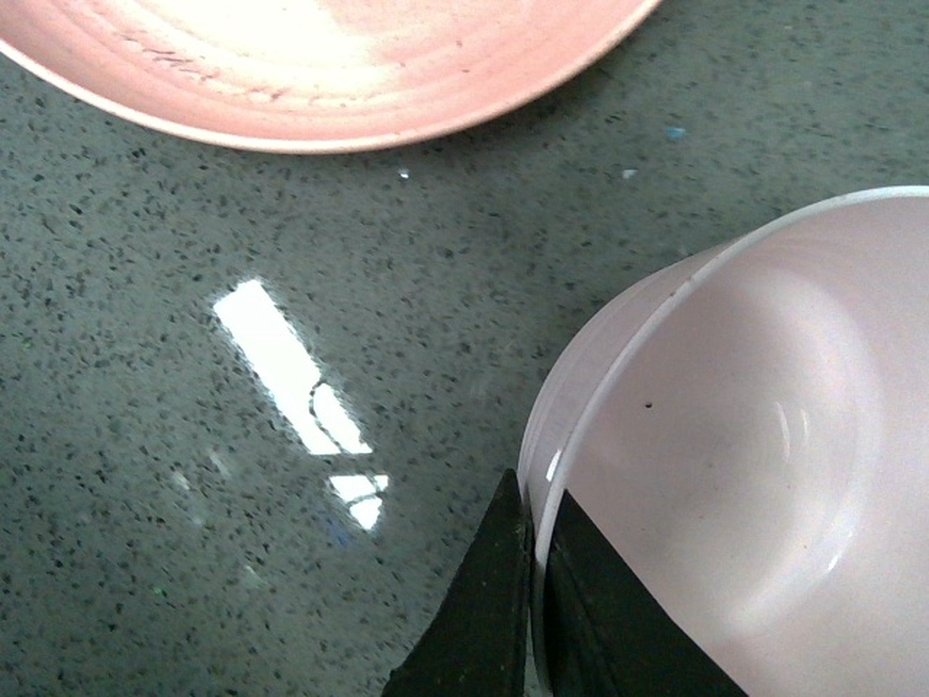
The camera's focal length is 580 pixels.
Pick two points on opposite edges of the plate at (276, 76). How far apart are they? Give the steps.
True size ≈ 12.2 cm
Edges: (39, 76), (572, 76)
Apparent size = 572 − 39 = 533 px
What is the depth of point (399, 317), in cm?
16.4
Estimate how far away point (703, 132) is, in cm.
17.2
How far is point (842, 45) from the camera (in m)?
0.17
